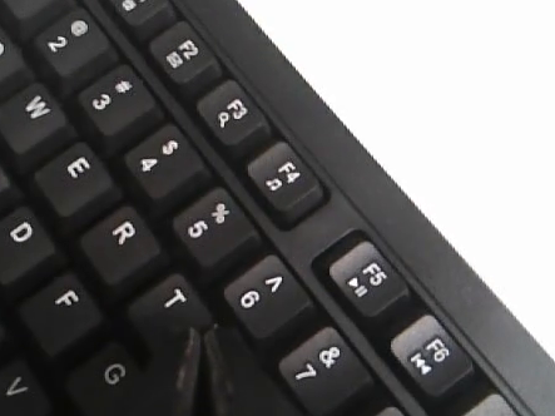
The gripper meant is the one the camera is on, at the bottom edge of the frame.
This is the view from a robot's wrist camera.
[request] Where does the keyboard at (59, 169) lie vertically with respect to the gripper's line of approach, according to the wrist camera? [mm] Positive means down.
[reply] -37
[request] Say whether the arm needs to shift left or right to align with the keyboard.
[reply] left
